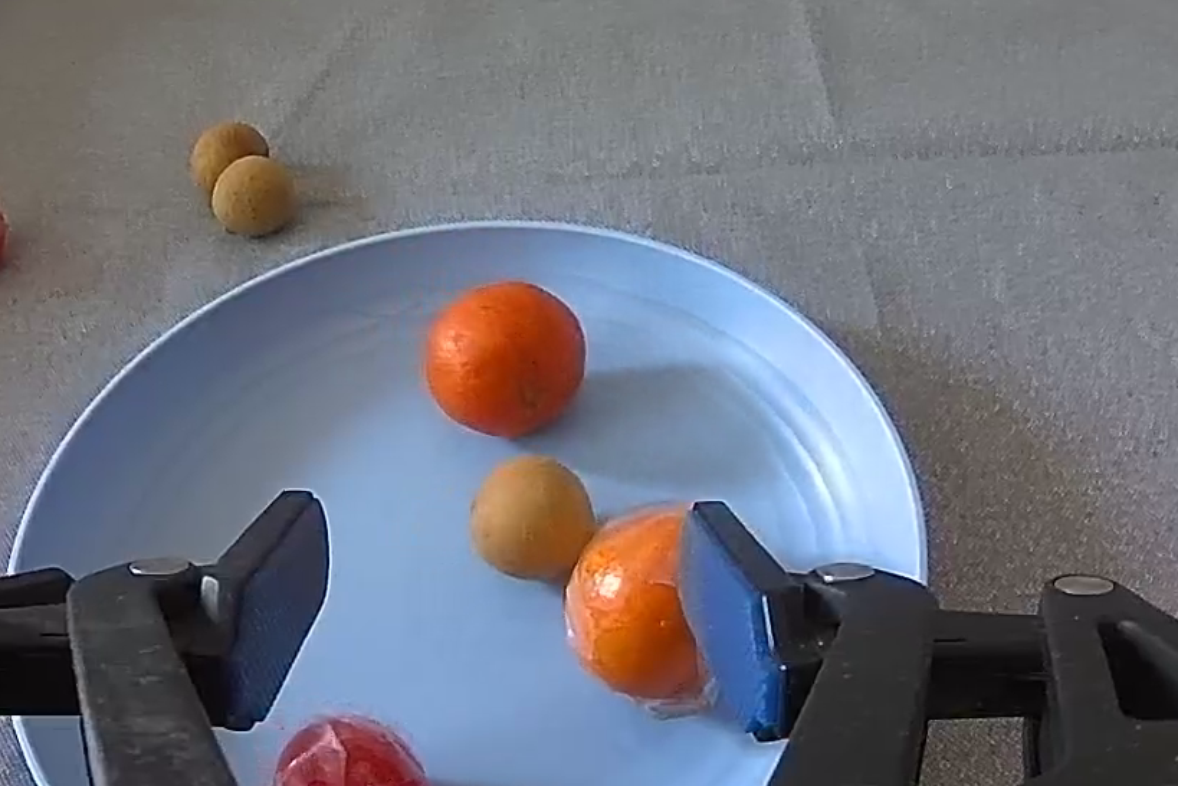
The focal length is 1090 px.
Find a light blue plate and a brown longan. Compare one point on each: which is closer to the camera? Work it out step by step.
Light blue plate: at (171, 455), depth ≈ 26.3 cm
Brown longan: at (531, 516), depth ≈ 22.4 cm
Depths: 22.4 < 26.3
Closer: brown longan
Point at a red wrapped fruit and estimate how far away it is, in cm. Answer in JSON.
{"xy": [354, 765], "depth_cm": 17.6}
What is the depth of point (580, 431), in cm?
26.4
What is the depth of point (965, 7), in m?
0.406
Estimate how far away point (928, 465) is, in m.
0.246
